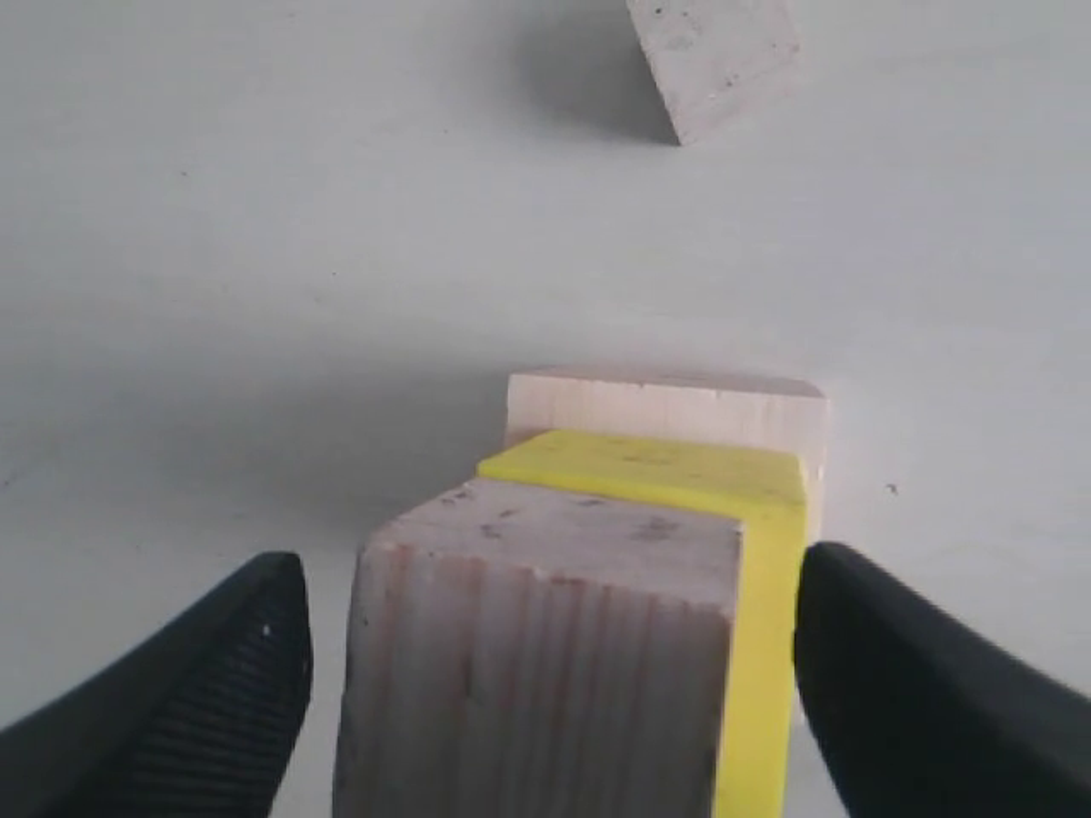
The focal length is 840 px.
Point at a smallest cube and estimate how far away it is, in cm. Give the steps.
Position in the image: (715, 65)
Edge pixels: (652, 75), (796, 27)
Apparent span = sqrt((796 - 652)**2 + (75 - 27)**2) = 152 px
Real span ~ 4.1 cm
Distance = focal length * real span / apparent span = 840 * 4.1 / 152 = 22.7 cm
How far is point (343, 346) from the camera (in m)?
0.319
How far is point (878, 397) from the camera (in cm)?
27.0
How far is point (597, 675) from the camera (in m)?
0.098
